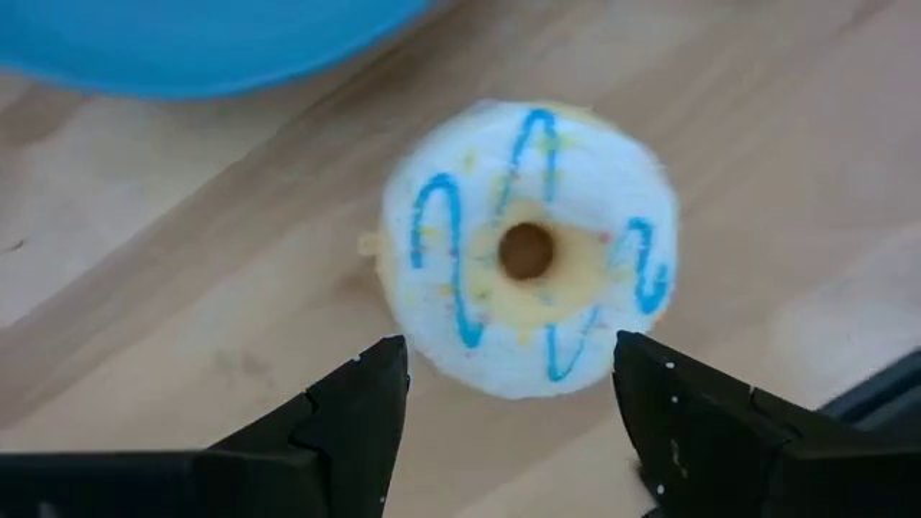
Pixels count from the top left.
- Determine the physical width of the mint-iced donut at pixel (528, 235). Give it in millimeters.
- My estimate is 81 millimeters.
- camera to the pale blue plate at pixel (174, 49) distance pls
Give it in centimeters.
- I'd say 12.3 centimeters.
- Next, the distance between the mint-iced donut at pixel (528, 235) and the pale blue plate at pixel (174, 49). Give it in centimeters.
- My estimate is 10.7 centimeters.
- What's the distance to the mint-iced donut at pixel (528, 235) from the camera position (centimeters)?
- Looks like 12.9 centimeters.
